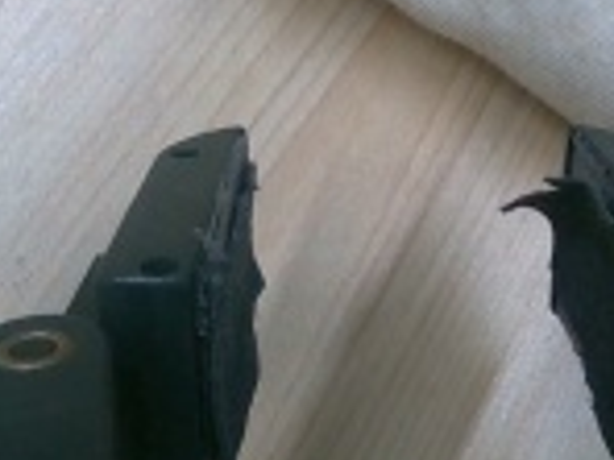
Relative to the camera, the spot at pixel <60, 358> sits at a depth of 70 millimetres.
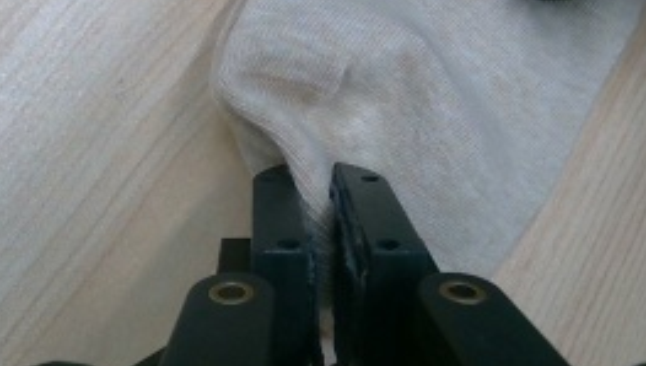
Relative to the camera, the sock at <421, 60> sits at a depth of 103 millimetres.
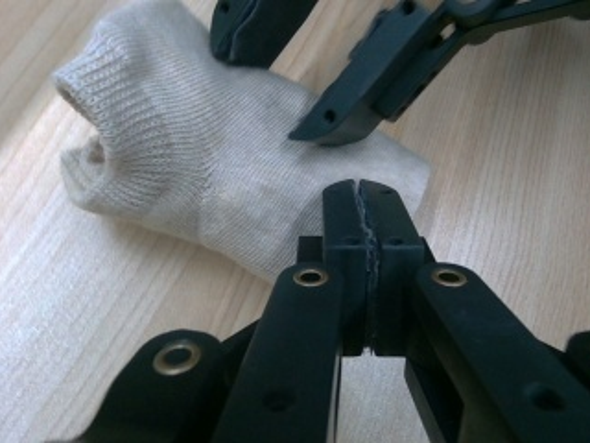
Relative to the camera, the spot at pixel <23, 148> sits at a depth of 124 millimetres.
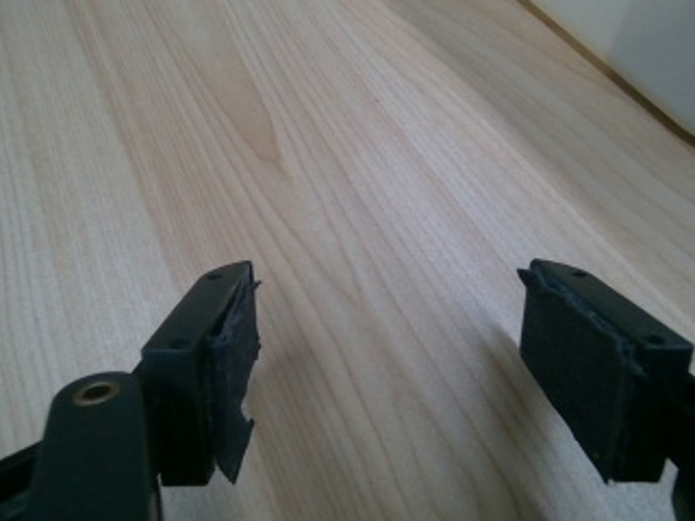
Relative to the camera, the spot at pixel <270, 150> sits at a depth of 142 millimetres.
